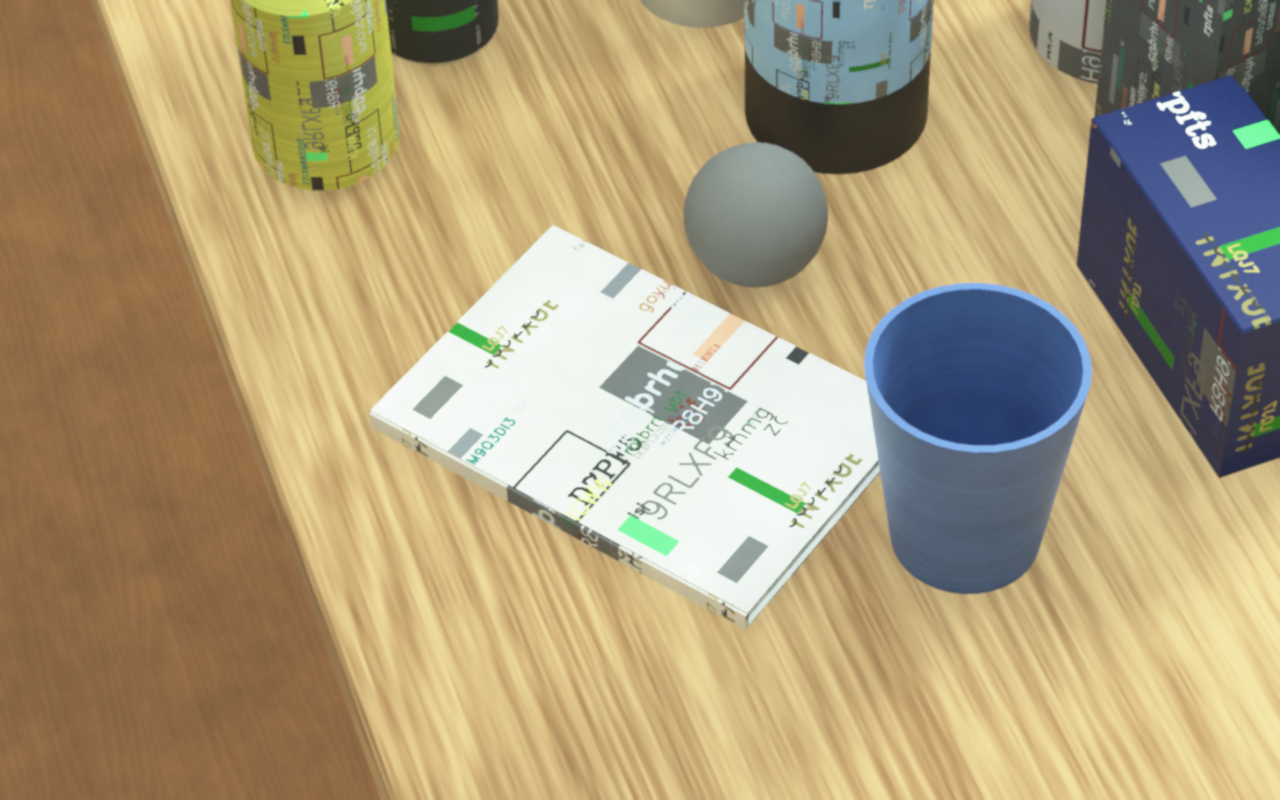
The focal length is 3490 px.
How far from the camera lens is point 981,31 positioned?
147.4 centimetres

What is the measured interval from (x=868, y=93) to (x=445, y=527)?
0.251 m

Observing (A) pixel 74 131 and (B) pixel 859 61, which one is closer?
(B) pixel 859 61

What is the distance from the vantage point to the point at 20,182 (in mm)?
2717

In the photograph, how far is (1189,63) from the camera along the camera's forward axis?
1.355 metres

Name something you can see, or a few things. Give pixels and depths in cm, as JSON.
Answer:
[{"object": "book", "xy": [642, 424], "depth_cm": 132.2}, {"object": "cup", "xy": [976, 396], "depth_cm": 128.1}]

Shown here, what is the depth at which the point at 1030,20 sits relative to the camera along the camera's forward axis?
1.459 meters

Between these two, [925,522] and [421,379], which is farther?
[421,379]

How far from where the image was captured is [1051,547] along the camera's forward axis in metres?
1.290

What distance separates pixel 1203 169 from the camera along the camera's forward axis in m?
1.301

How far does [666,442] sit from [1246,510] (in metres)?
0.218

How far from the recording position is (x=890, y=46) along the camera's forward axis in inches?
54.07

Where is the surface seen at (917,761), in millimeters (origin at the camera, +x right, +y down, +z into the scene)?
(98, 127, 1228)

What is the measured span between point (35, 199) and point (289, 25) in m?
1.400

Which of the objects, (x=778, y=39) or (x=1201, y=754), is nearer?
(x=1201, y=754)

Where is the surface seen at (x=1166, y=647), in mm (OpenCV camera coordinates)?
(190, 89, 1259)

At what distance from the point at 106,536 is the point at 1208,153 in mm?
1329

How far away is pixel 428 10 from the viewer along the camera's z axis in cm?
143.9
